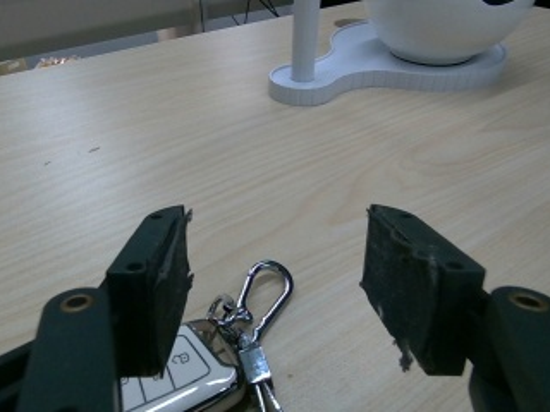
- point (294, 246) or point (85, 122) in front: Point (294, 246)
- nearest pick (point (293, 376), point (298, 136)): Point (293, 376)
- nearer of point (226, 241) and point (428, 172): Point (226, 241)
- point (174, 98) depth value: 327 millimetres
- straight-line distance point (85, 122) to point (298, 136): 174 millimetres
